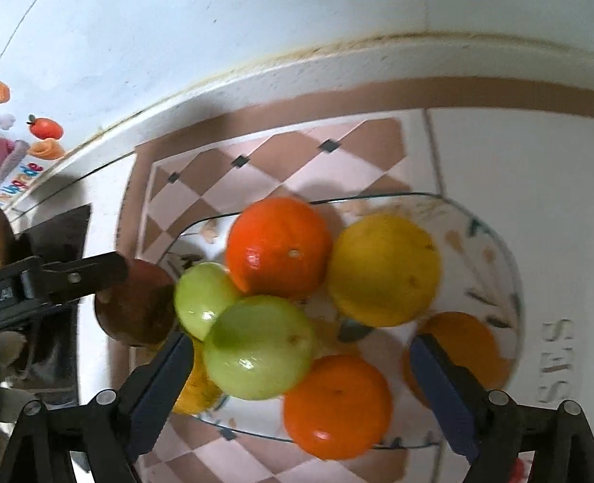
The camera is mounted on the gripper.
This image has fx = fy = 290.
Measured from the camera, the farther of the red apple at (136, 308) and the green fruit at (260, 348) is the red apple.
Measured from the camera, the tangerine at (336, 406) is five inches away.
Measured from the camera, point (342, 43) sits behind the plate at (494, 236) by two inches.
